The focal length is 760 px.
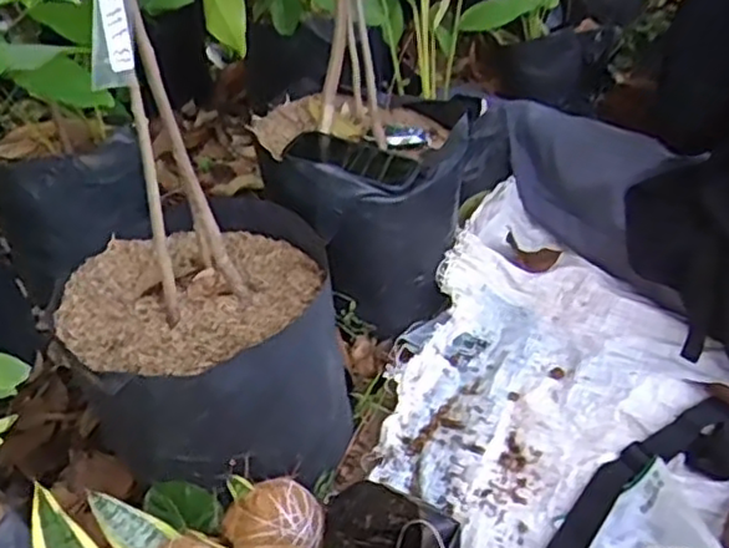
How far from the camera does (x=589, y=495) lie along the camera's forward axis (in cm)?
75.7

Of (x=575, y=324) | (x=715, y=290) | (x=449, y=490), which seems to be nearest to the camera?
(x=449, y=490)

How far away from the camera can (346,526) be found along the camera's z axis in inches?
28.67

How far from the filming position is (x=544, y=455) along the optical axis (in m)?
0.81

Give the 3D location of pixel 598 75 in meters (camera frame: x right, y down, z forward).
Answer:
(0.460, -0.389, 1.481)

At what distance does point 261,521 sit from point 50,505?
0.18 metres

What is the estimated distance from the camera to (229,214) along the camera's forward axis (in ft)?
2.65

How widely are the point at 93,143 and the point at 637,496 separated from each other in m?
0.89

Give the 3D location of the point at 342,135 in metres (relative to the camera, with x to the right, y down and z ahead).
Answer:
(-0.027, -0.175, 0.952)

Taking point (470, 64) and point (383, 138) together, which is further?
point (470, 64)

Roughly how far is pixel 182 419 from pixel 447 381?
35.8 centimetres

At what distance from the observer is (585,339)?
37.24 inches

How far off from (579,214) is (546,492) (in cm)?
44.1

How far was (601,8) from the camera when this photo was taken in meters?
1.69

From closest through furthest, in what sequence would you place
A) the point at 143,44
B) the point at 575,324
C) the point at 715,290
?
the point at 143,44, the point at 715,290, the point at 575,324

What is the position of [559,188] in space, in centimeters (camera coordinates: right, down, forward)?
(28.5, -12.5, 110.5)

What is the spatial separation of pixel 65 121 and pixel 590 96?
3.117 ft

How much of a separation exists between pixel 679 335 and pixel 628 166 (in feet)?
0.76

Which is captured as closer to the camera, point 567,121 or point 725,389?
point 725,389

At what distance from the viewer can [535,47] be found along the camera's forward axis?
4.562 ft

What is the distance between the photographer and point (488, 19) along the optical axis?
112.6 centimetres

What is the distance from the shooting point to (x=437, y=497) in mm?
768

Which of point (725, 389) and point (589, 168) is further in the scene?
point (589, 168)
